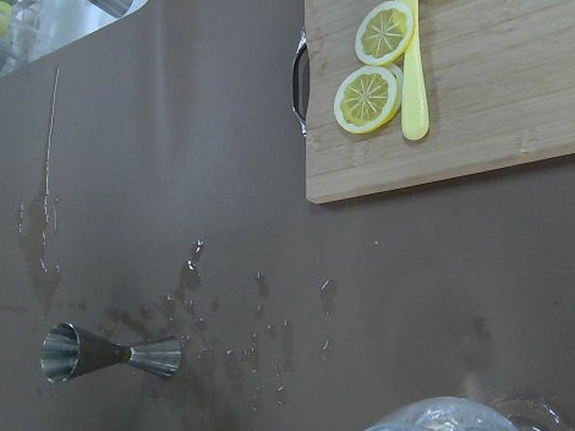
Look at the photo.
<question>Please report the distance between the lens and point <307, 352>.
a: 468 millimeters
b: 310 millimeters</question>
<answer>a</answer>
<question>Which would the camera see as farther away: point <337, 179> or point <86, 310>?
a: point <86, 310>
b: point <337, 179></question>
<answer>a</answer>
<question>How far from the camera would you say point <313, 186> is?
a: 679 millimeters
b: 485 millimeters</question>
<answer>b</answer>
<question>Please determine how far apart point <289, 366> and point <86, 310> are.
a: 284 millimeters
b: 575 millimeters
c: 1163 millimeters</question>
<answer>a</answer>
